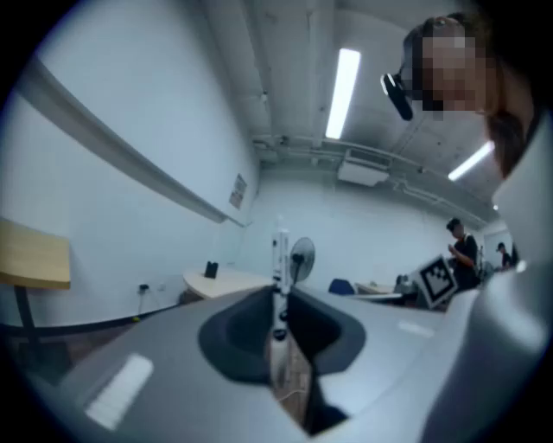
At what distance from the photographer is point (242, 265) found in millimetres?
2502

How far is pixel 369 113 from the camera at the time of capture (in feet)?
4.705

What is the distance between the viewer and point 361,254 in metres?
2.273

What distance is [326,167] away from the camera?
2.791 m

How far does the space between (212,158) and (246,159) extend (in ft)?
3.153

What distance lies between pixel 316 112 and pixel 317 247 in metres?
2.374

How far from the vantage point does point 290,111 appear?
1.774m

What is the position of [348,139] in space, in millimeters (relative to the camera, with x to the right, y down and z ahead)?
(1336, -1541, 2047)

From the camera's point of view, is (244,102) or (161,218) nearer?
(161,218)

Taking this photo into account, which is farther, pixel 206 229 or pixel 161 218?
pixel 206 229

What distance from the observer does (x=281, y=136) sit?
2.001 m

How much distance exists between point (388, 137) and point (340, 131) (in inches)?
44.53

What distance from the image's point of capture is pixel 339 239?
7.949ft

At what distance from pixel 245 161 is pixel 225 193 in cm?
83.8

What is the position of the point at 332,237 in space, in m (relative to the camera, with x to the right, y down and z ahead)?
(1.075, 0.321, 2.452)

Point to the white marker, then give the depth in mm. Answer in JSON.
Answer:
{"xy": [280, 259], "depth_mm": 103}

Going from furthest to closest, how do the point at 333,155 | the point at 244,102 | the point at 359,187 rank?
the point at 359,187 > the point at 333,155 > the point at 244,102

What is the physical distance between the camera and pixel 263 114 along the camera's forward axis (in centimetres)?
179.2
